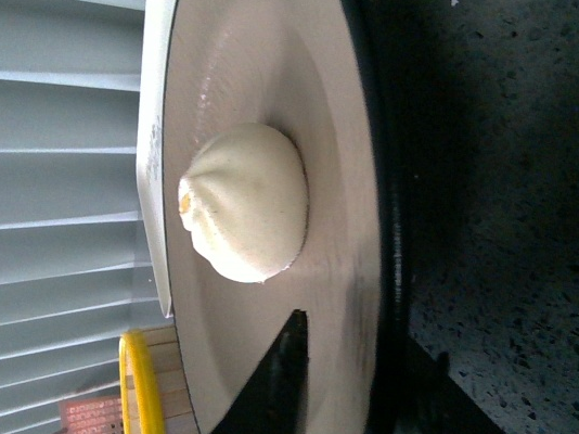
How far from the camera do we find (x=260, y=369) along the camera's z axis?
75 millimetres

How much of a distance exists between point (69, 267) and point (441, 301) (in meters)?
0.821

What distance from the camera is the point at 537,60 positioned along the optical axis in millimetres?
100

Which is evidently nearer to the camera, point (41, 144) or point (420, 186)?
point (420, 186)

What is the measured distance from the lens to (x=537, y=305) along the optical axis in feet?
0.339

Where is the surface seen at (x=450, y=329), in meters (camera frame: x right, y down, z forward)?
(0.049, 0.034, 0.129)

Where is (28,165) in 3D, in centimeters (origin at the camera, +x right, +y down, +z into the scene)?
(-40.7, -8.0, 67.3)

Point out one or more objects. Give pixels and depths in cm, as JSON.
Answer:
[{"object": "bun", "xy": [244, 204], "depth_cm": 13.7}]

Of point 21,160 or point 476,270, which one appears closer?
point 476,270

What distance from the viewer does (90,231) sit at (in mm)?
798

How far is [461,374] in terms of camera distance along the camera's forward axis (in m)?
0.126

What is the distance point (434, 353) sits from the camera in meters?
0.136

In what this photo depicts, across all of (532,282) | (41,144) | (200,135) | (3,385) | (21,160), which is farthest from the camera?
(3,385)

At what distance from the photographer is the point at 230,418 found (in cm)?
6.4

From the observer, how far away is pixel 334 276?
13.9 cm

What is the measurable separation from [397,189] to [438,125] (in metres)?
0.073

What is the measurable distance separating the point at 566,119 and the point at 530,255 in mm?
32

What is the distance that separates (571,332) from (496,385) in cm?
2.9
